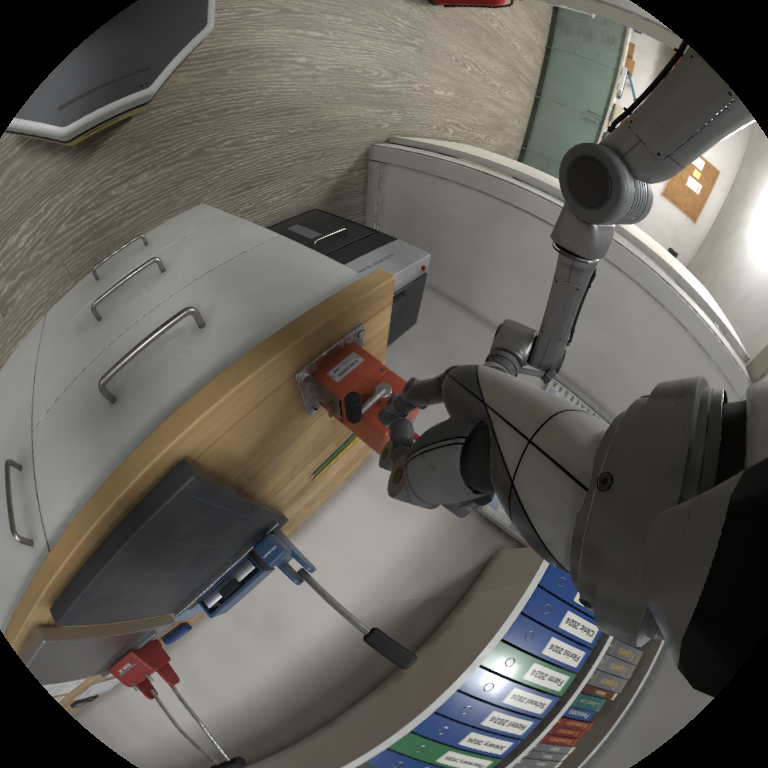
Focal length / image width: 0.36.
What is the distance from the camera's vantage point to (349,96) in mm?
701

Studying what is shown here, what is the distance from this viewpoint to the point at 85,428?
0.20 meters

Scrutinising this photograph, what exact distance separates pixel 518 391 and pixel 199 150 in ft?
3.50

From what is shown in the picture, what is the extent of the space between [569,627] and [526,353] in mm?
675

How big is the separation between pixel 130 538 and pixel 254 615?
0.71m

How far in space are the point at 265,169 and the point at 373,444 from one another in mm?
1068

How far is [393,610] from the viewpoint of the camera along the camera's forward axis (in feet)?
2.04

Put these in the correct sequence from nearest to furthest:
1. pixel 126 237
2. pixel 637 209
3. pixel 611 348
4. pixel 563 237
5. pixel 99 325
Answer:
pixel 637 209, pixel 563 237, pixel 99 325, pixel 126 237, pixel 611 348

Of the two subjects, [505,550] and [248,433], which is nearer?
[248,433]

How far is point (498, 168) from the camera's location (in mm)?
843

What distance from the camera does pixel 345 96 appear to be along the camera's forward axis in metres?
0.69

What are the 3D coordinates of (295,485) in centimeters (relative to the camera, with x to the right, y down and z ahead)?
(-17.5, 20.1, 50.0)

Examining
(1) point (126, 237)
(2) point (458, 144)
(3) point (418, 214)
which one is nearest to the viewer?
(1) point (126, 237)

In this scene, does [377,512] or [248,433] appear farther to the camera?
[377,512]

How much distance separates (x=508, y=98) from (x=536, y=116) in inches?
31.73

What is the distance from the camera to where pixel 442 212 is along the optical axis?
1.06 meters

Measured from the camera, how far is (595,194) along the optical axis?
0.605ft

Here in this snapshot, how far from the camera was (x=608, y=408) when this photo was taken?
3.429ft

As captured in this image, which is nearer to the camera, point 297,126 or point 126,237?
point 126,237

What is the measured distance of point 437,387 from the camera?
0.485ft

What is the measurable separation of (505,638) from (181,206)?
1.49 m

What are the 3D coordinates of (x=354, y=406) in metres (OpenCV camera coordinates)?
(-0.025, 0.019, 0.236)

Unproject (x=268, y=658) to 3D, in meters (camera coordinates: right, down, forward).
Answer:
(-0.351, 0.834, 0.480)
